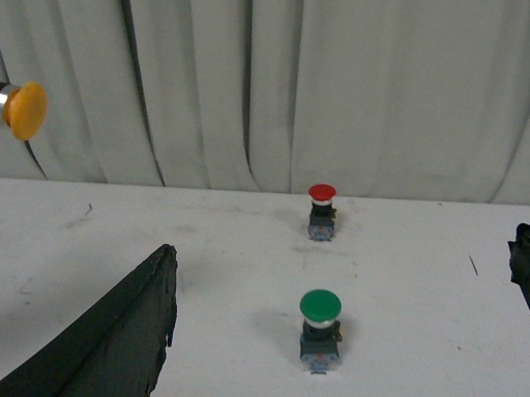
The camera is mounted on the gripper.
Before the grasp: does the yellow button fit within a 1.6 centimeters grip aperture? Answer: No.
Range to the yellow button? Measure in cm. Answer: 26.1 centimeters, roughly.
